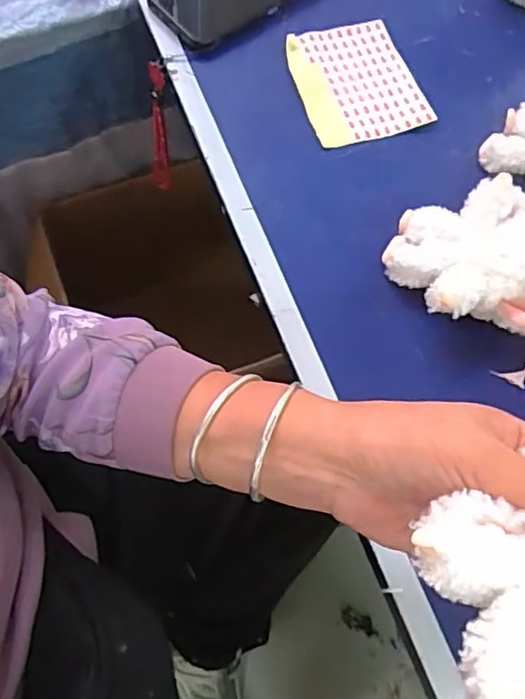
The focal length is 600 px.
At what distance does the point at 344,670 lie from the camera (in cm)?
85.1

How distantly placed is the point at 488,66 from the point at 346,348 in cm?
29.8

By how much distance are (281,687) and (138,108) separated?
2.554 feet

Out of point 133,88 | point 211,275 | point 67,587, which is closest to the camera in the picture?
point 67,587

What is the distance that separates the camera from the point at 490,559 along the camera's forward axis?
0.234 m

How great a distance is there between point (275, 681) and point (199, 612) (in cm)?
24.1

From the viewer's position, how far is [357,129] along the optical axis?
50.0cm

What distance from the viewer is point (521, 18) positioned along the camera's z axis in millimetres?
567

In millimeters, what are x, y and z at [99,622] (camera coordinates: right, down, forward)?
(-101, 168, 365)

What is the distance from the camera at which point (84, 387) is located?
0.338m

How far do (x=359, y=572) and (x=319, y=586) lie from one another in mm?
61

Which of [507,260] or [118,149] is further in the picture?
[118,149]

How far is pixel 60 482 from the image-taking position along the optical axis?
535 mm

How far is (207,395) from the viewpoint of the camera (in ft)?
1.067

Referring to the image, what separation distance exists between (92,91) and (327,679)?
0.809 metres

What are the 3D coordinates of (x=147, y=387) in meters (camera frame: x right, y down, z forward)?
(-0.065, 0.021, 0.332)

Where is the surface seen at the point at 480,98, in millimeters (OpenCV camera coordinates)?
(187, -217, 531)

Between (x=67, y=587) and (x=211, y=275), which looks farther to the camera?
(x=211, y=275)

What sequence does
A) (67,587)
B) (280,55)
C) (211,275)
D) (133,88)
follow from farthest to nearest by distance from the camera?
(211,275), (133,88), (280,55), (67,587)

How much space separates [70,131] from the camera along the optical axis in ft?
2.107

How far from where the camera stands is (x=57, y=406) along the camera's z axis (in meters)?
0.343

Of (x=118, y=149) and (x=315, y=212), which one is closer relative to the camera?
(x=315, y=212)

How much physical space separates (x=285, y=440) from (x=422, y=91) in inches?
14.65
